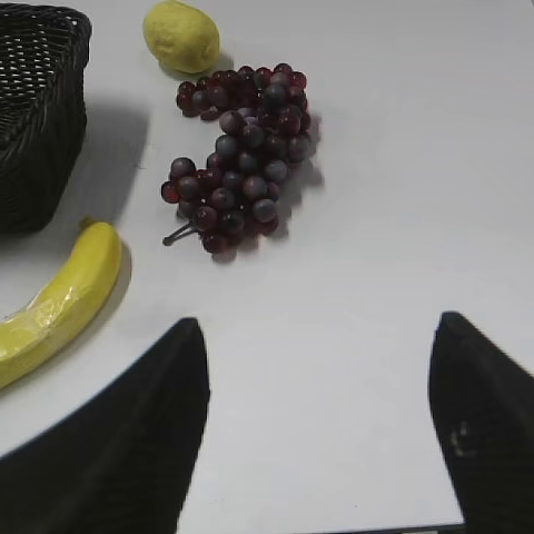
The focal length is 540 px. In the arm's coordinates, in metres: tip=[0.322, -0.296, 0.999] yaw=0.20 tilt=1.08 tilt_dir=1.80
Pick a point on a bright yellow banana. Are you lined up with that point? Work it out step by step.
Bright yellow banana: at (47, 313)
Where the gripper would land if it went straight down: below the image
Offset right in the image ~ -0.190 m
Offset up in the image ~ 0.135 m
Image right, in the arm's axes = (cos(yaw), sin(yaw)) = (cos(0.20), sin(0.20)) = (0.980, 0.199)
Image up, in the arm's axes = (-sin(yaw), cos(yaw)) = (-0.199, 0.980)
Move = offset right * image right + offset up * image up = -0.190 * (0.980, 0.199) + 0.135 * (-0.199, 0.980) = (-0.213, 0.094) m
Goal = tip + move = (0.322, -0.296) + (-0.213, 0.094) = (0.109, -0.202) m
Distance to move = sqrt((-0.213)**2 + 0.094**2) = 0.233 m
Lined up (within 0.02 m)? 0.233 >= 0.02, so no
